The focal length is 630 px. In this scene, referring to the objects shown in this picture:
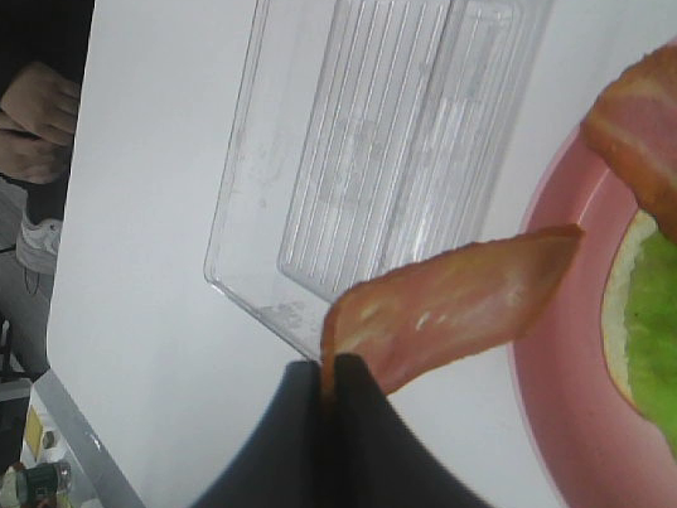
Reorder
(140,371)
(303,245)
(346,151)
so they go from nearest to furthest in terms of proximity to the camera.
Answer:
(346,151) < (303,245) < (140,371)

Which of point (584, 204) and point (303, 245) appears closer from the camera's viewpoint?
point (584, 204)

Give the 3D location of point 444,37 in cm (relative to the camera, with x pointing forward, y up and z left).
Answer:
(29.8, 10.2, -5.0)

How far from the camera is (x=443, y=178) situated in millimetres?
307

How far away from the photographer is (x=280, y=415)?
95 millimetres

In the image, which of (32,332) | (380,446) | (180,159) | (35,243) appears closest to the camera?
(380,446)

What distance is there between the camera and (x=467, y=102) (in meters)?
0.296

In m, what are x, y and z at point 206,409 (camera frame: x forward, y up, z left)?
(0.459, -0.113, 0.096)

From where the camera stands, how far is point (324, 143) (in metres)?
0.366

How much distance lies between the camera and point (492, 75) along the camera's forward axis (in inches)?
11.31

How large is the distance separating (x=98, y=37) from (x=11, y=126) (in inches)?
13.20

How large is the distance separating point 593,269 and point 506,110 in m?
0.083

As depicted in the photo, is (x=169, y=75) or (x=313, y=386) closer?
(x=313, y=386)

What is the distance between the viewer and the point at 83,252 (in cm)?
61.4

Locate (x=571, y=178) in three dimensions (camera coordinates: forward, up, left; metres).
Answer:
(0.236, 0.028, -0.086)

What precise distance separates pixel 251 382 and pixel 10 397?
111.70 inches

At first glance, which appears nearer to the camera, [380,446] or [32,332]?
[380,446]

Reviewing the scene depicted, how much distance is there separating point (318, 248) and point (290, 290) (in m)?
0.036

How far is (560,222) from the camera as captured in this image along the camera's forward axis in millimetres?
244

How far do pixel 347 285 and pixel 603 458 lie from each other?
156mm

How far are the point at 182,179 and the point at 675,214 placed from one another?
0.360m

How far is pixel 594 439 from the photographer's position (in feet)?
0.804

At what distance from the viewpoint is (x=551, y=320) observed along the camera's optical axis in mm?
249
